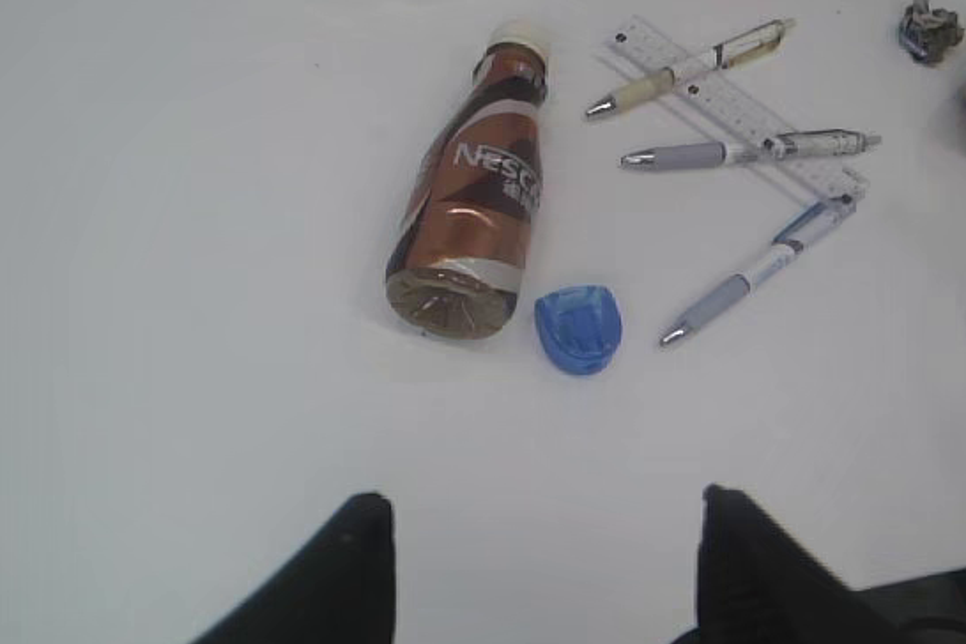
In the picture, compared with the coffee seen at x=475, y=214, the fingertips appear lower.
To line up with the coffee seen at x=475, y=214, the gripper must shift left.
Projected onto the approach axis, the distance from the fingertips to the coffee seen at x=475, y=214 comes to 0.26 m.
